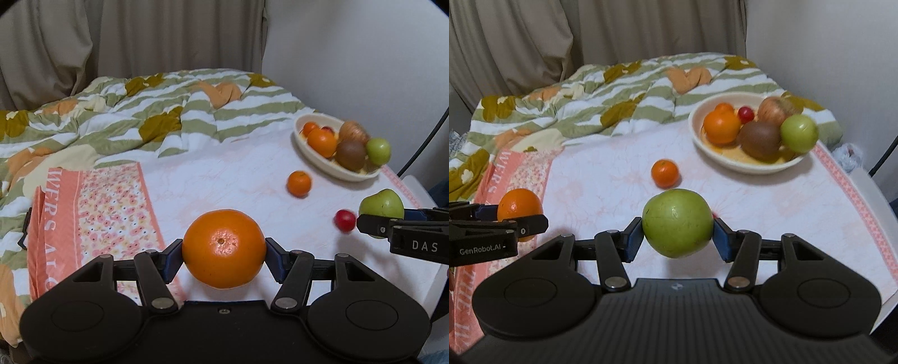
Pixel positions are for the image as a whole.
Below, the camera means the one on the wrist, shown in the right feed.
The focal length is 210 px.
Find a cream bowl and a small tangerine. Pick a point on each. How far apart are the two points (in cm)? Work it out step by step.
Cream bowl: at (729, 162), depth ≈ 25.6 cm
Small tangerine: at (664, 174), depth ≈ 26.8 cm
Gap across the image ≈ 8.2 cm
Depth gap = 26.8 - 25.6 = 1.2 cm
Distance = √(gap across the image² + depth gap²) = √(8.2² + 1.2²) = 8.3 cm
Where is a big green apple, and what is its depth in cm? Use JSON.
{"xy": [678, 222], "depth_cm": 11.6}
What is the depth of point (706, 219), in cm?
12.2
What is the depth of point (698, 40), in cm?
126.2
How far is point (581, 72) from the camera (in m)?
1.065
